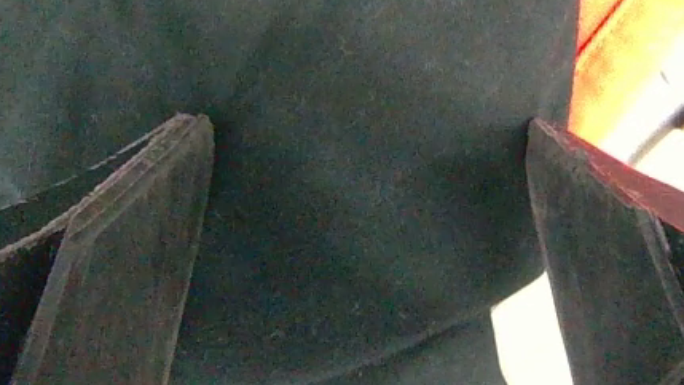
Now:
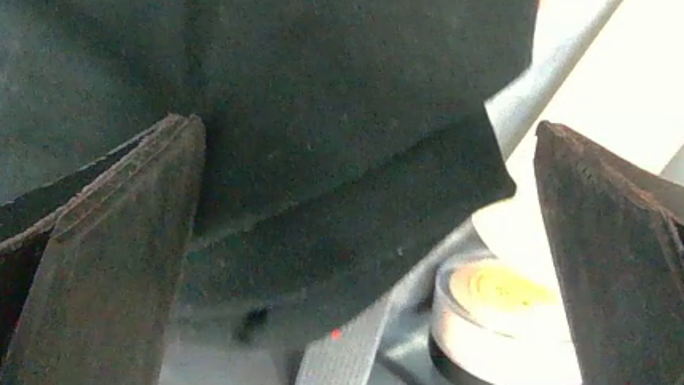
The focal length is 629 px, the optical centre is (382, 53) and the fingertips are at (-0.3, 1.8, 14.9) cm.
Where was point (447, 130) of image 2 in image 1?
[453, 329]
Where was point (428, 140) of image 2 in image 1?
[435, 337]
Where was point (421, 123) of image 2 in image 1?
[431, 321]
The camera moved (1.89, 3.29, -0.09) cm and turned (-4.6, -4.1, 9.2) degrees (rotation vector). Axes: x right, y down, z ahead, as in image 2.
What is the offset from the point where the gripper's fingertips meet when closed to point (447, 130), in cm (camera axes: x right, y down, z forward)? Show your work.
Same point in image 1: (453, 329)
Lens distortion: small
With the camera's turn undone = (453, 329) rotated by (4.6, 4.1, -9.2) degrees = (535, 256)
Parallax in y = 256 - 130 = 126 px
Pixels from centre = 256 - 53 = 203 px
Depth = (focal length × move down - pixels from centre × move ahead) / parallax = (629 × 3.29 - 203 × (-0.09)) / 126 = (2069.41 - (-18.27)) / 126 = 2087.68 / 126 = 16.6 cm
Right of the camera = (x - centre x) × depth / focal length = (447 - 382) × 16.6 / 629 = 1.7 cm
Down from the camera = (y - centre y) × depth / focal length = (130 - 53) × 16.6 / 629 = 2.0 cm
From the fingertips = (right, down, depth) - fingertips = (1.7, 2.0, 16.6) - (-0.3, 1.8, 14.9) = (2.0, 0.2, 1.7) cm
If I closed now, would that point be between the fingertips? maybe
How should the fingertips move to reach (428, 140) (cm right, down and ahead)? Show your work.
Same point in image 1: (435, 337)
Lens distortion: small
With the camera's turn undone = (435, 337) rotated by (4.6, 4.1, -9.2) degrees = (518, 266)
Parallax in y = 266 - 140 = 126 px
Pixels from centre = 266 - 53 = 213 px
Depth = (focal length × move down - pixels from centre × move ahead) / parallax = (629 × 3.29 - 213 × (-0.09)) / 126 = (2069.41 - (-19.17)) / 126 = 2088.58 / 126 = 16.6 cm
Right of the camera = (x - centre x) × depth / focal length = (428 - 382) × 16.6 / 629 = 1.2 cm
Down from the camera = (y - centre y) × depth / focal length = (140 - 53) × 16.6 / 629 = 2.3 cm
From the fingertips = (right, down, depth) - fingertips = (1.2, 2.3, 16.6) - (-0.3, 1.8, 14.9) = (1.5, 0.5, 1.7) cm
If I closed now, would that point be between the fingertips? maybe
